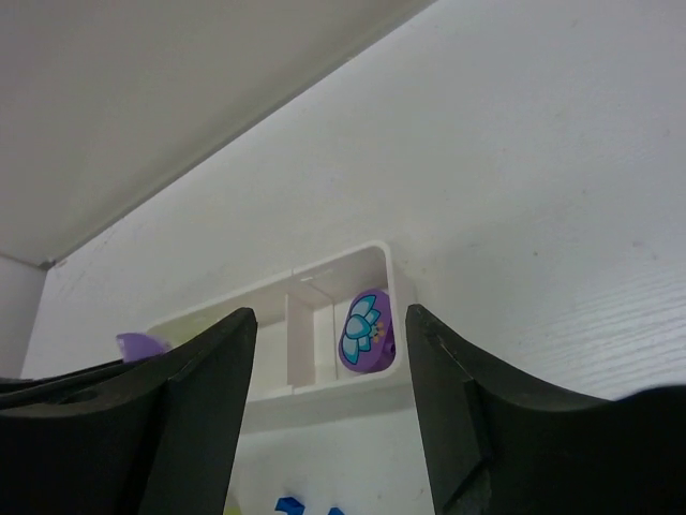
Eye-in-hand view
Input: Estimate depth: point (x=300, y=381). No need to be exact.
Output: around 0.34 metres
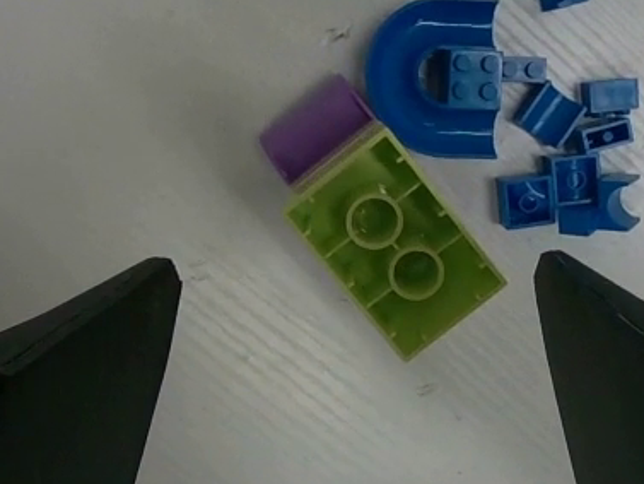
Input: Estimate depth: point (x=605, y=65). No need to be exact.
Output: around 0.20 metres
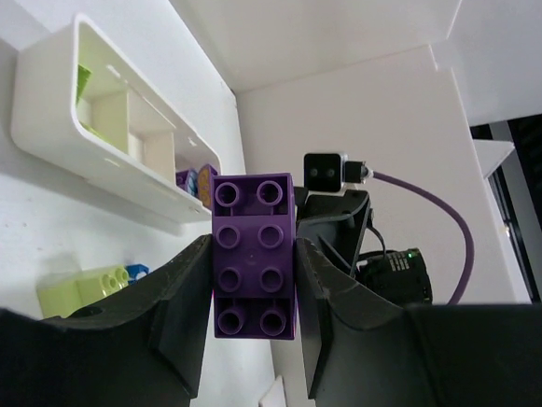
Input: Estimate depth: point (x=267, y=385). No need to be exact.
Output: around 0.73 metres
